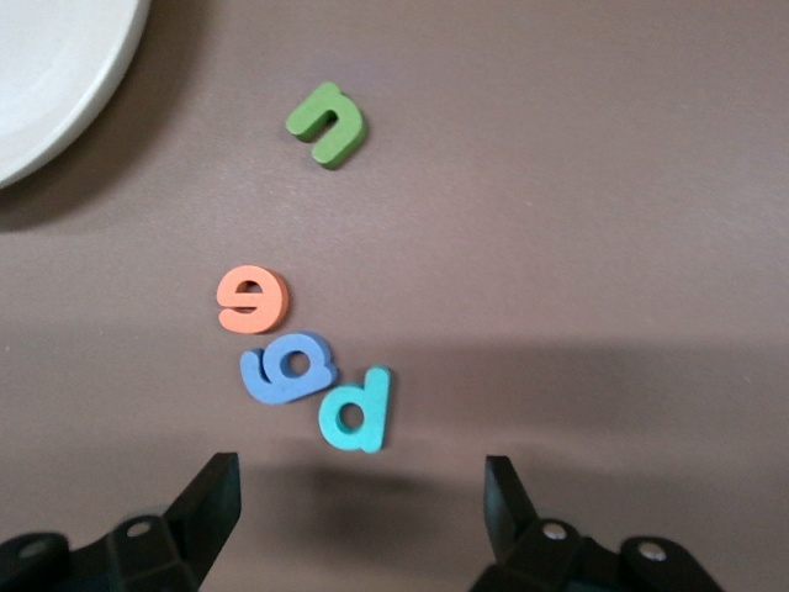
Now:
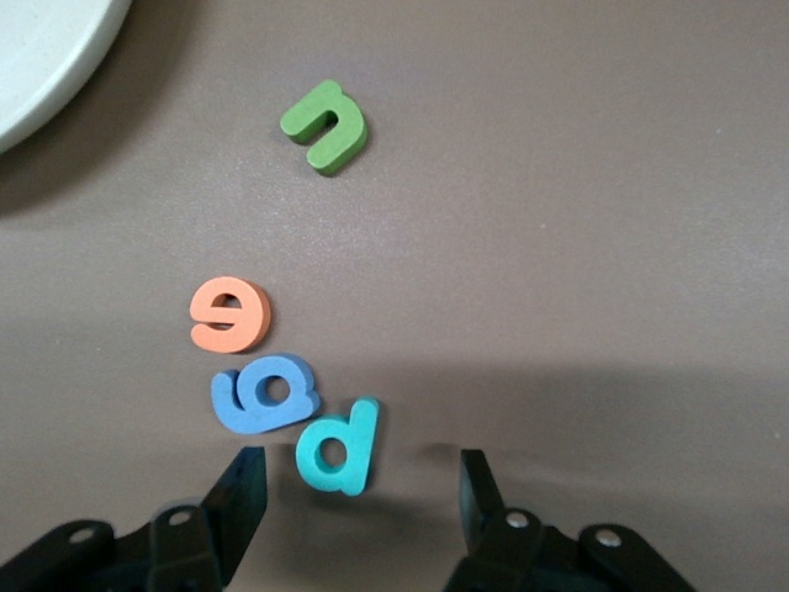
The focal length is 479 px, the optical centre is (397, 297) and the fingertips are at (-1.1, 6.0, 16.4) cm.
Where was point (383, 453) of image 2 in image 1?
[396, 414]
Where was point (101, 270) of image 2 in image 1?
[134, 266]
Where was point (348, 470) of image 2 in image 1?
[365, 430]
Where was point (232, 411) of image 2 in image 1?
[260, 384]
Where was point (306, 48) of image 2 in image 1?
[305, 53]
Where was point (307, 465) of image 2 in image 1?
[329, 428]
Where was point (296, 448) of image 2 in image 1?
[318, 414]
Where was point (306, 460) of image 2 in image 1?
[328, 424]
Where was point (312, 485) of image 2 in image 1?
[335, 445]
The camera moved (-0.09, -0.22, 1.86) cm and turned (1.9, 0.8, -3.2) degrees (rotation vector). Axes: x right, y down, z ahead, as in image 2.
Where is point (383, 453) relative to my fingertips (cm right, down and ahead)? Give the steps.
In image 1: (396, 414)
Lens distortion: small
Without the rotation = (396, 414) rotated by (-1.9, -0.8, 3.2) degrees = (382, 431)
Shift in y = 431 - 453 = -22 px
Pixels from centre = 431 - 297 = 134 px
Depth = (focal length · move down - pixels from centre · move ahead) / shift = (479 · (-0.22) - 134 · 1.86) / (-22) = (-105.38 - 249.24) / (-22) = -354.62 / (-22) = 16.1 cm
Right of the camera = (x - centre x) · depth / focal length = (383 - 397) · 16.1 / 479 = -0.5 cm
Down from the camera = (y - centre y) · depth / focal length = (453 - 297) · 16.1 / 479 = 5.2 cm
Offset = (right, down, depth) - fingertips = (-0.5, 5.2, 16.1) - (-1.1, 6.0, 16.4) = (0.6, -0.8, -0.3) cm
Between the fingers? yes
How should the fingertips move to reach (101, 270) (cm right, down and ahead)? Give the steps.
In image 1: (134, 266)
Lens distortion: small
Without the rotation = (134, 266) rotated by (-1.9, -0.8, 3.2) degrees = (128, 267)
Shift in x = 128 - 101 = 27 px
Pixels from centre = 128 - 397 = -269 px
Depth = (focal length · move right - pixels from centre · move ahead) / shift = (479 · (-0.09) - (-269) · 1.86) / 27 = (-43.11 - (-500.34)) / 27 = 457.23 / 27 = 16.9 cm
Right of the camera ≈ -10.6 cm
Down from the camera ≈ -1.0 cm
Offset = (right, down, depth) - fingertips = (-10.6, -1.0, 16.9) - (-1.1, 6.0, 16.4) = (-9.5, -7.0, 0.5) cm
Between the fingers? no
